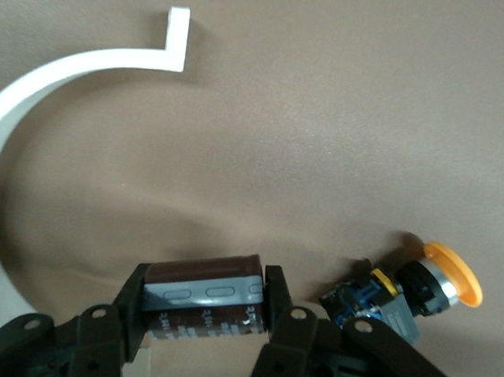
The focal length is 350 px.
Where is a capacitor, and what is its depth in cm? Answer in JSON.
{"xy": [206, 297], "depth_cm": 13.3}
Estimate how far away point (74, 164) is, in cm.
16.6
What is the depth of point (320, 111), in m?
0.184
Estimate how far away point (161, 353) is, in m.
0.192
